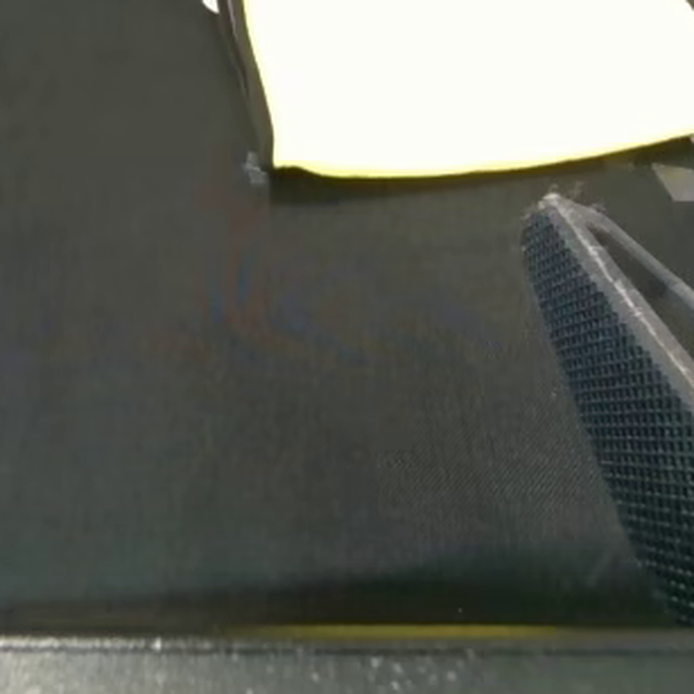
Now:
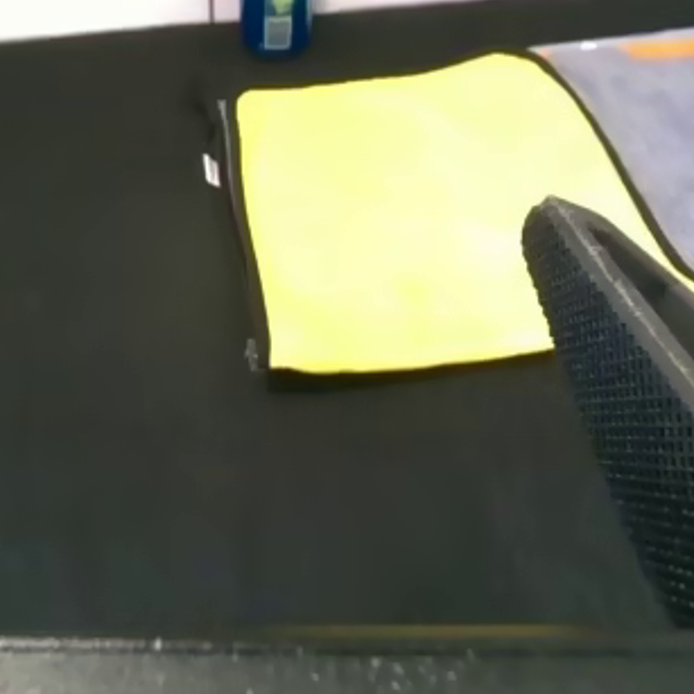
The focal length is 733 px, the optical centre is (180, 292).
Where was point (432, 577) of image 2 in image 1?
[472, 388]
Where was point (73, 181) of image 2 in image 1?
[54, 14]
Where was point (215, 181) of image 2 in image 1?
[213, 7]
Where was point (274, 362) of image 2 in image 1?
[279, 163]
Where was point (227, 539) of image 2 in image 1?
[223, 352]
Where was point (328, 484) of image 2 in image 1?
[344, 295]
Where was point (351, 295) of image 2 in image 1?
[369, 104]
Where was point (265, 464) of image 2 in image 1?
[269, 276]
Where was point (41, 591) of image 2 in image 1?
out of view
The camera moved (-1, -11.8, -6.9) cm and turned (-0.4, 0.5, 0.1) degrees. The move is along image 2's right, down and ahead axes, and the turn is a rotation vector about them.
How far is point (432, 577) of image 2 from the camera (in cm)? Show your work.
In image 1: (472, 388)
Lens distortion: small
With the camera's turn undone = (472, 388) rotated by (0.4, -0.5, -0.1) degrees = (465, 382)
Parallax in y = 382 - 577 = -195 px
Pixels from centre = 382 - 292 = 90 px
Depth = (focal length * move down - pixels from centre * move ahead) / parallax = (733 * (-11.8) - 90 * (-6.9)) / (-195) = (-8649.4 - (-621)) / (-195) = -8028.4 / (-195) = 41.2 cm
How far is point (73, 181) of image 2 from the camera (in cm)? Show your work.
In image 1: (54, 14)
Lens distortion: small
With the camera's turn undone = (54, 14) rotated by (0.4, -0.5, -0.1) degrees = (47, 8)
Parallax in y = 8 - 181 = -173 px
Pixels from centre = 8 - 292 = -284 px
Depth = (focal length * move down - pixels from centre * move ahead) / parallax = (733 * (-11.8) - (-284) * (-6.9)) / (-173) = (-8649.4 - 1959.6) / (-173) = -10609 / (-173) = 61.3 cm
